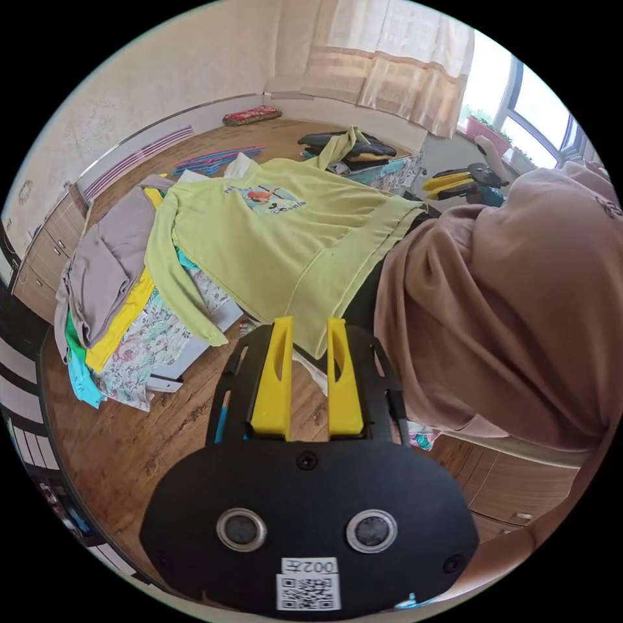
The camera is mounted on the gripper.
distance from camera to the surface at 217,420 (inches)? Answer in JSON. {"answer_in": 2.4}
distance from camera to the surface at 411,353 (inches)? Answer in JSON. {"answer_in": 7.0}
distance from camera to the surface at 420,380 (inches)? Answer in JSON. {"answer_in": 6.6}
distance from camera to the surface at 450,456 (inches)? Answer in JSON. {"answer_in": 25.3}
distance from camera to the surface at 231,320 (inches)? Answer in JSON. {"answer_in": 28.7}
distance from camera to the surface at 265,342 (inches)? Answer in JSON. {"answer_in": 3.8}
